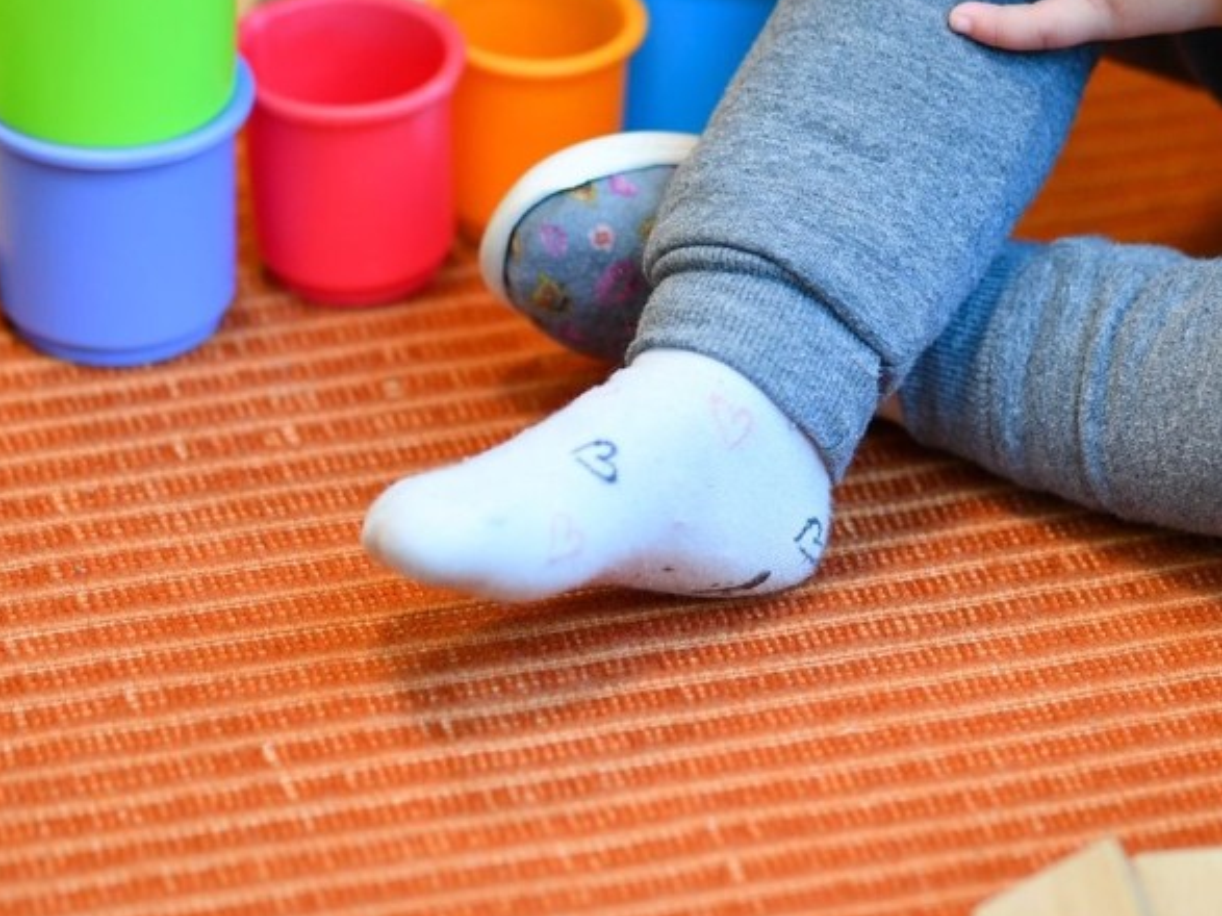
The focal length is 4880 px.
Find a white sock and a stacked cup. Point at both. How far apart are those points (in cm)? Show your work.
White sock: at (625, 496), depth ≈ 116.9 cm
Stacked cup: at (100, 94), depth ≈ 123.4 cm
Offset in the image plane ≈ 16.8 cm
Depth offset = 123.4 − 116.9 = 6.5 cm
Total distance = √(offset in the image plane² + depth offset²) = √(16.8² + 6.5²) = 18.0 cm
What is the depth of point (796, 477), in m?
1.204
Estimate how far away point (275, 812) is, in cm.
115.5
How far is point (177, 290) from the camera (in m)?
1.283
